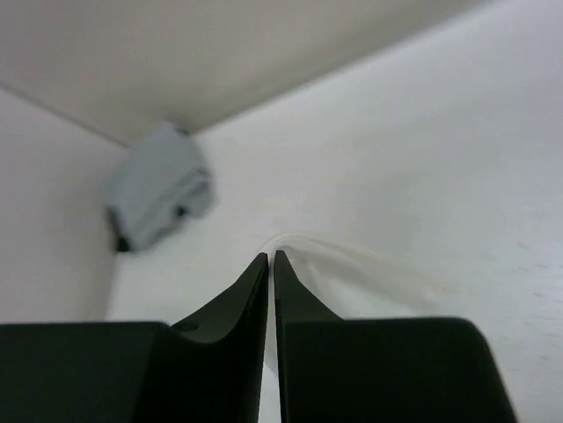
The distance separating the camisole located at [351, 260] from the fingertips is 28 cm.
